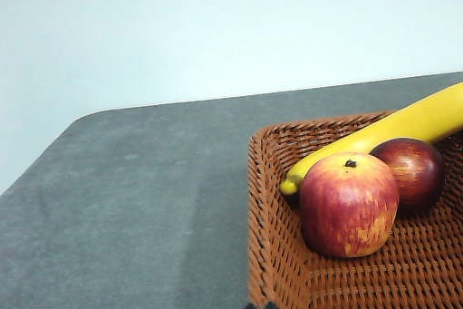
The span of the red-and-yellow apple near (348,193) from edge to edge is 2.6 inches.
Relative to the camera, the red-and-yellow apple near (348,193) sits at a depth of 10.5 inches.
